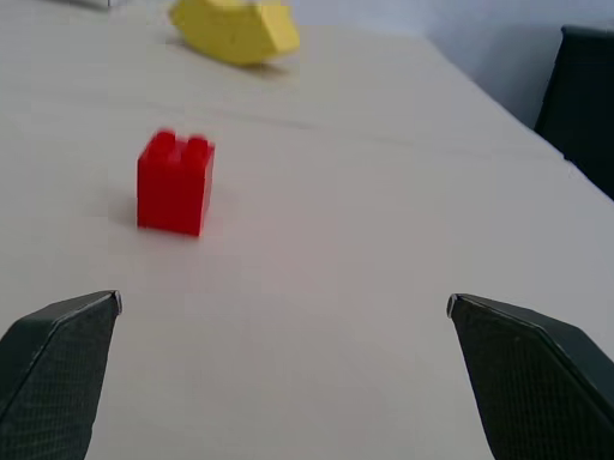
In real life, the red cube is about 4.8 cm long.
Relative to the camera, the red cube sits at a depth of 22.0 cm.
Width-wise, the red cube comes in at 3.3 cm.
